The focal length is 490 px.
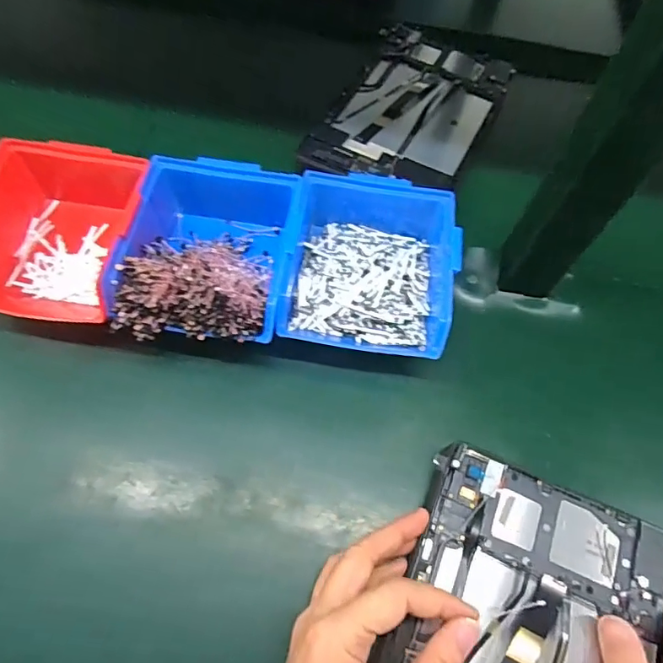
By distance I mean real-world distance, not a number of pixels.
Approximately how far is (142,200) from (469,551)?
1.098ft

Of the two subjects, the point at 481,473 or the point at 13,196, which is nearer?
the point at 481,473

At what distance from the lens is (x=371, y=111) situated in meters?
0.505

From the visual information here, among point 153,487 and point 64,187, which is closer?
point 153,487

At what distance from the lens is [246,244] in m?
0.425

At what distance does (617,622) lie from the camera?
28.4cm

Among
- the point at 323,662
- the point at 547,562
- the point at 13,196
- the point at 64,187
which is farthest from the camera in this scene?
the point at 64,187

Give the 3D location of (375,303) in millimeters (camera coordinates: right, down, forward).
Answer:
(35, -22, 393)

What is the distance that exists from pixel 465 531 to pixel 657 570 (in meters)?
0.123

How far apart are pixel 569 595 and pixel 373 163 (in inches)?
14.79

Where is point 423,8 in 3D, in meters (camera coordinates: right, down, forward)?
(0.164, -0.579, 0.885)

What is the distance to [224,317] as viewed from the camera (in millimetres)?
352

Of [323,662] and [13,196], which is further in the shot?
[13,196]

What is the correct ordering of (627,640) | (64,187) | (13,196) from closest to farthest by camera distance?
(627,640)
(13,196)
(64,187)

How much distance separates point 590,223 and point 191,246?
0.307m

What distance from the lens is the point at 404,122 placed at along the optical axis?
1.628 feet

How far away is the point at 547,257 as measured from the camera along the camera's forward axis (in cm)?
36.6

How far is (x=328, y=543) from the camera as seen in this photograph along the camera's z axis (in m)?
0.335

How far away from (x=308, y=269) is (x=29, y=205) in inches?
9.67

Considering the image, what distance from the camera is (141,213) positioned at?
14.58 inches

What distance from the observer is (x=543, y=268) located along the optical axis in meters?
0.380

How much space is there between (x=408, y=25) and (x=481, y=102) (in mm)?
139

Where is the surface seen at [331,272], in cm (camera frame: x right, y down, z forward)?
(0.0, -4.9, 40.3)
